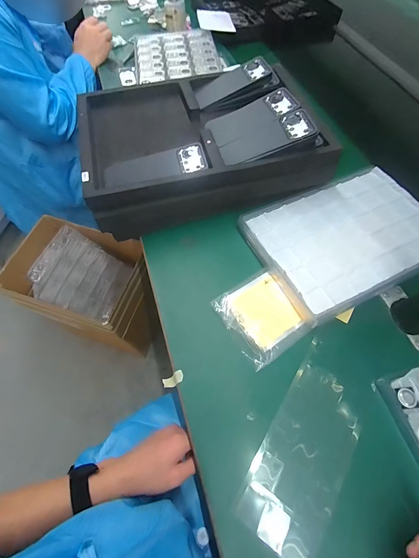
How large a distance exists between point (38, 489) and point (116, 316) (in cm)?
48.2

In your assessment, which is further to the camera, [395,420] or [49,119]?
[49,119]

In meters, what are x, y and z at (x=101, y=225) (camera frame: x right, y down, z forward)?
(-0.177, -0.088, 0.439)

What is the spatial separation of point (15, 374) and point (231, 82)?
4.136 ft

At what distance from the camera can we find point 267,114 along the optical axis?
0.47 meters

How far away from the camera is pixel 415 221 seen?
473mm

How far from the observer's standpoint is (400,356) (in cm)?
38.5

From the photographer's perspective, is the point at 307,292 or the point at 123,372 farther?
the point at 123,372

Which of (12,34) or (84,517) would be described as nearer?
(84,517)

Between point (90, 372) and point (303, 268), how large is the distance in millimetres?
1006

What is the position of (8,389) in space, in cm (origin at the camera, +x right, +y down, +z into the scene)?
(-80.0, 44.1, 105.8)

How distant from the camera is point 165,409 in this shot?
476 millimetres

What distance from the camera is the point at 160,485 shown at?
339mm

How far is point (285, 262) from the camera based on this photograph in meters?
0.43

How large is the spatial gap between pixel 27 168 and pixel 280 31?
107.2 centimetres

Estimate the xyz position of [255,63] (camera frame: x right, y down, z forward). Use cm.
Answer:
(9.4, -43.7, 53.9)

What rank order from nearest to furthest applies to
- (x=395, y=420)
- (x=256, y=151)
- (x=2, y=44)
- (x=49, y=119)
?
(x=395, y=420)
(x=256, y=151)
(x=2, y=44)
(x=49, y=119)

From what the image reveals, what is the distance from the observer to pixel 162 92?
55.5 centimetres

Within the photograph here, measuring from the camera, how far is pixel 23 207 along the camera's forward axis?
95.3 cm

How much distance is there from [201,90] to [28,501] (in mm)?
699

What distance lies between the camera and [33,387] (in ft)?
3.49

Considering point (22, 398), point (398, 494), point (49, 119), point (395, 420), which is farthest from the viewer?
point (22, 398)

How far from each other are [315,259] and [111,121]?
1.517 feet
